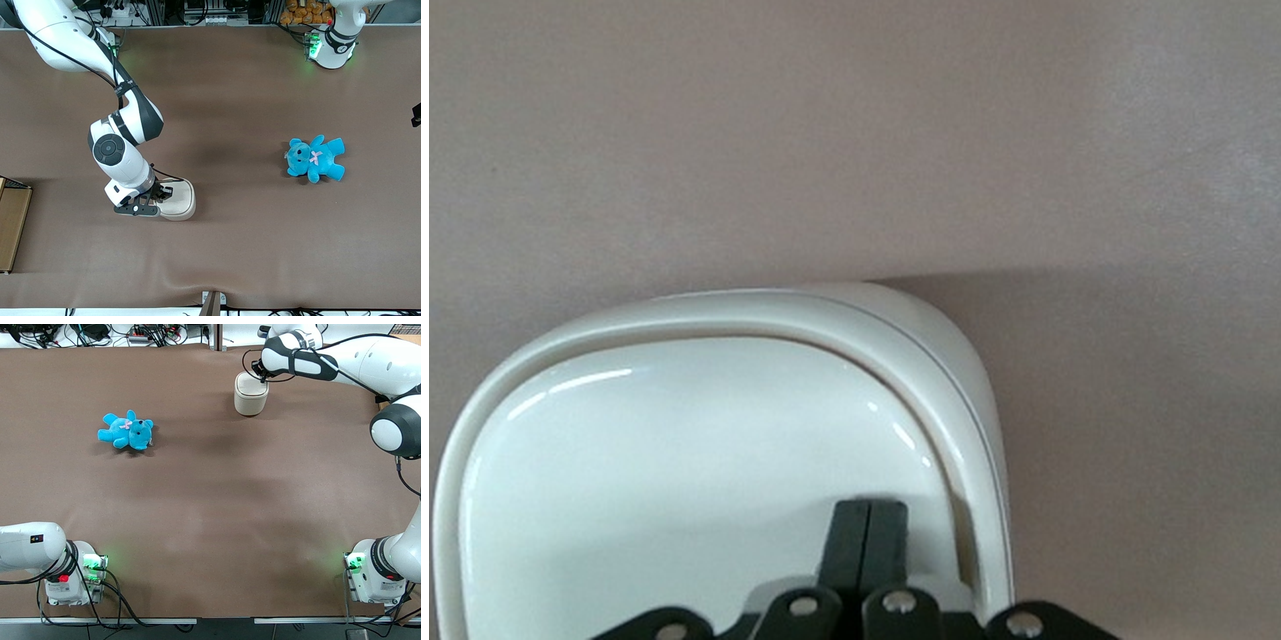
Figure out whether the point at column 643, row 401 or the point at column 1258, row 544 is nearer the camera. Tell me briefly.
The point at column 643, row 401 is closest.
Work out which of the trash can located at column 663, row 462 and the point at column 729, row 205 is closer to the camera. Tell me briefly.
The trash can located at column 663, row 462 is closest.
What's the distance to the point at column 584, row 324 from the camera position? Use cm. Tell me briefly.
Somewhere near 17.1 cm.
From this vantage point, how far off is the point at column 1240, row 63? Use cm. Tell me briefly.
Its depth is about 25.8 cm.
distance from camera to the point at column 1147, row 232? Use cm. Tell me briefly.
Close to 27.2 cm.
